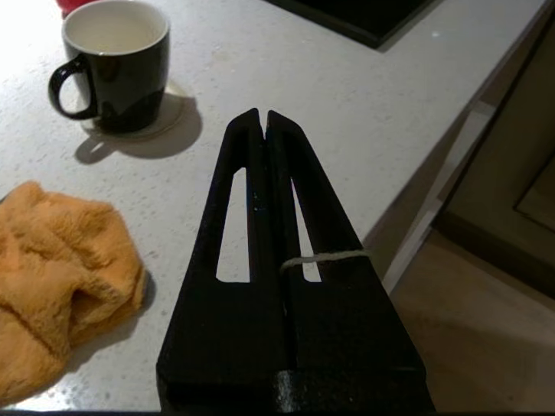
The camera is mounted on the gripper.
For the cup at x=115, y=28, the width is 8.6cm.
A straight line from the cup at x=115, y=28 to the orange cloth at x=27, y=261 would be 21.9cm long.
